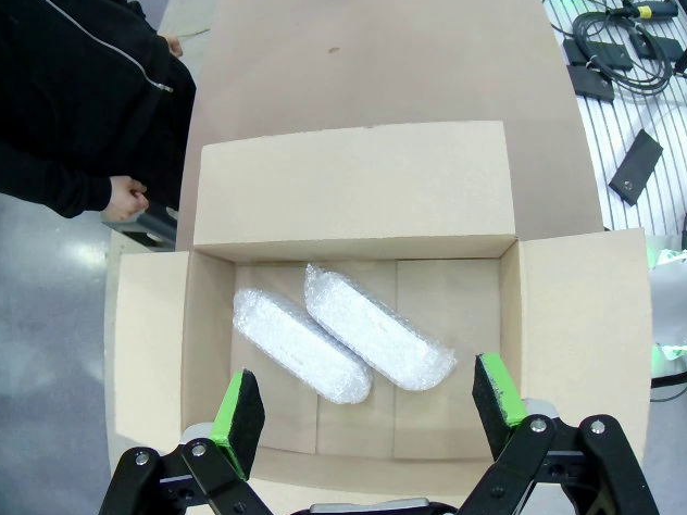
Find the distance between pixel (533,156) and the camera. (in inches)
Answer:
18.3 in
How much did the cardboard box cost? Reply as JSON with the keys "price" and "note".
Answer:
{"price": null, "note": "The photo can't show what the box cost."}
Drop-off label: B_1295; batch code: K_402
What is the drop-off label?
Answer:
The drop-off label is B_1295.
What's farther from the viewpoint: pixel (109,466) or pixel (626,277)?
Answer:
pixel (109,466)
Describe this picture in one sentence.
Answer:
Two bubble-wrapped items lie inside an open cardboard box, with a black and green gripper at the bottom edge and a person in dark clothes standing at the upper left.
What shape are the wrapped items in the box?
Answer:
They are long and narrow with rounded ends.
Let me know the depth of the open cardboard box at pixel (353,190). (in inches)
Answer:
15.4 in
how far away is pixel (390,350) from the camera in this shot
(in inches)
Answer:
15.1 in
